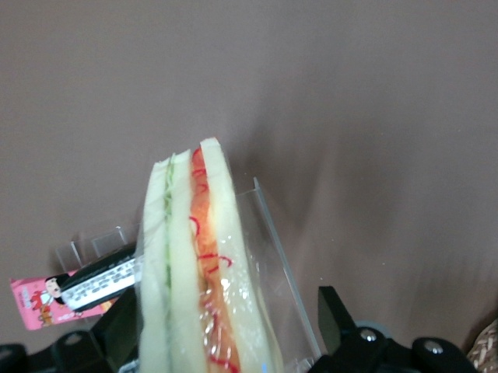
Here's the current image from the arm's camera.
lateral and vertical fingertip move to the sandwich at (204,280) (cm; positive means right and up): (-1.2, 1.4)
